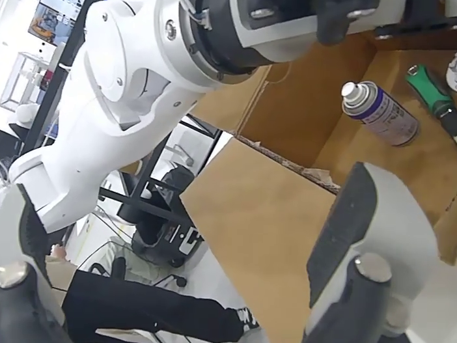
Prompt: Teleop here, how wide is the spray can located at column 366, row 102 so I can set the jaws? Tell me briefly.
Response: Just about 1.7 inches.

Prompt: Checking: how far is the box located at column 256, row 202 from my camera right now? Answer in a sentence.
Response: It's 13.1 inches away.

